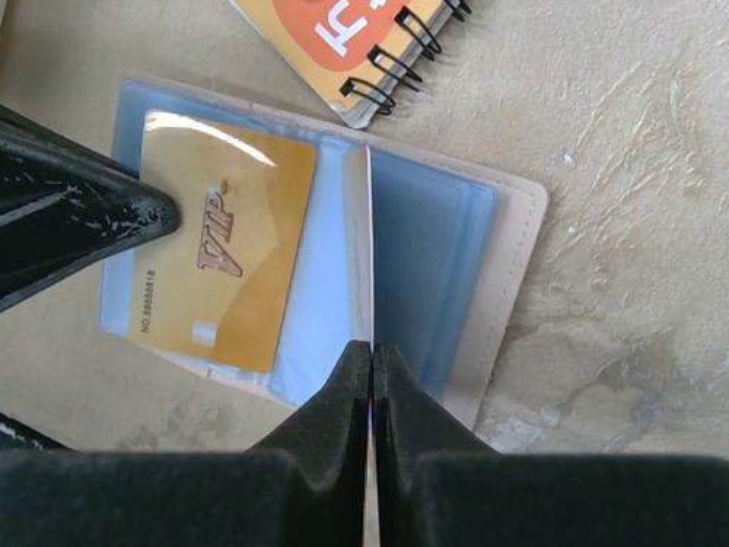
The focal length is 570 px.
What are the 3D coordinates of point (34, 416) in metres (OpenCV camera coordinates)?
(-0.167, 0.072, 0.289)

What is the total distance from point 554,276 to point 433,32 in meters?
0.078

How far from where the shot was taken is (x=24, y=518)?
3.2 centimetres

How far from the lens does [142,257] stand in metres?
0.205

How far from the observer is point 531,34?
0.157 m

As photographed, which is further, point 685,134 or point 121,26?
point 121,26

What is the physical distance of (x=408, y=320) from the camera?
183 mm

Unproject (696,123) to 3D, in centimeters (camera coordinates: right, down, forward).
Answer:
(8.4, -3.8, 14.3)

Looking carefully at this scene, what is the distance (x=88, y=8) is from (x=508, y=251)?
0.609 feet

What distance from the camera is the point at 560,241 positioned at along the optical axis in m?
0.163

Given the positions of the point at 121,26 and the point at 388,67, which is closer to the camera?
the point at 388,67

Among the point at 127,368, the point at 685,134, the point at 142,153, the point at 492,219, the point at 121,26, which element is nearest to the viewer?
the point at 685,134

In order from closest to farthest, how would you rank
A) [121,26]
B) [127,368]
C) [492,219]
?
[492,219] < [121,26] < [127,368]

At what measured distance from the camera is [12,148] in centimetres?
14.7

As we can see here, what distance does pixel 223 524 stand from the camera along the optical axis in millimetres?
32

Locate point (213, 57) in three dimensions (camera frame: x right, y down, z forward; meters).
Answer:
(-0.053, -0.075, 0.203)

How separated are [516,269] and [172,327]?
0.407ft

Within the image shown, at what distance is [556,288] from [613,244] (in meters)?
0.020

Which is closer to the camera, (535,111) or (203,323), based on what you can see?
(535,111)

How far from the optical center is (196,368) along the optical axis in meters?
0.234

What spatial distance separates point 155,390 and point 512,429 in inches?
6.02

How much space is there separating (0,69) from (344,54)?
0.176m

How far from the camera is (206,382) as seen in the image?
0.765ft
